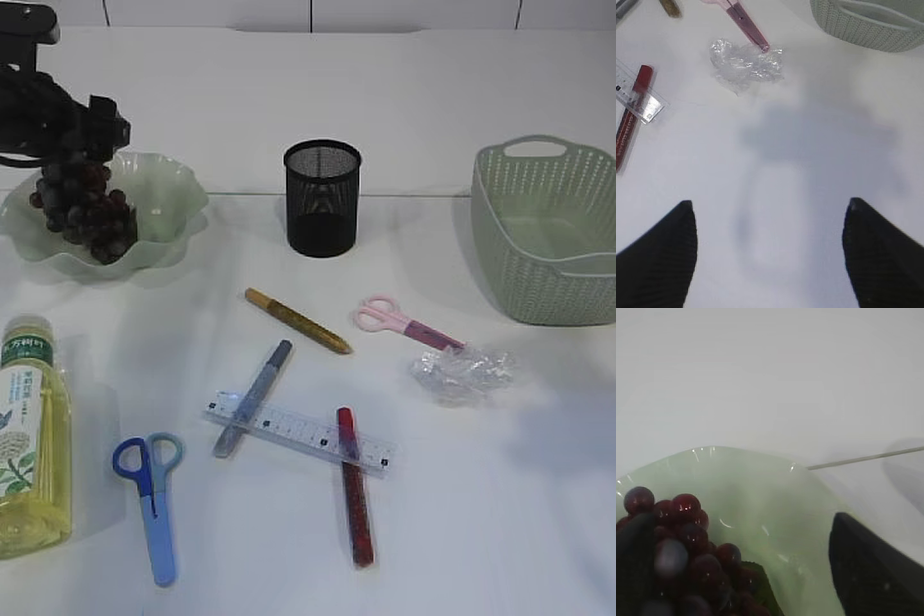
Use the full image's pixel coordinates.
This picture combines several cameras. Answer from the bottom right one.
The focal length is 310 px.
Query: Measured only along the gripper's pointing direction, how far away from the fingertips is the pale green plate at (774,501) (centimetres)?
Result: 12.3 cm
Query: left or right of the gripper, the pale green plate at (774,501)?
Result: right
